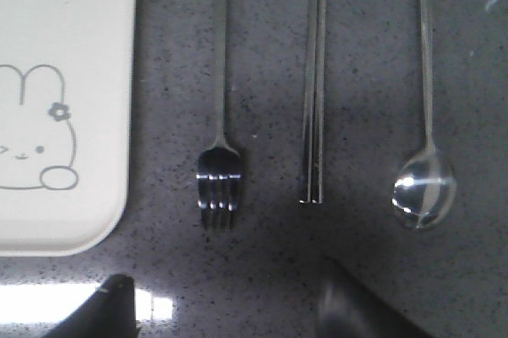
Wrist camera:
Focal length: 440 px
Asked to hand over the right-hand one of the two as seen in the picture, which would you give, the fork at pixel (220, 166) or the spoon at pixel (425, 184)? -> the spoon
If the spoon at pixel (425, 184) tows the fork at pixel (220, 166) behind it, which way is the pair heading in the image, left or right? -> right
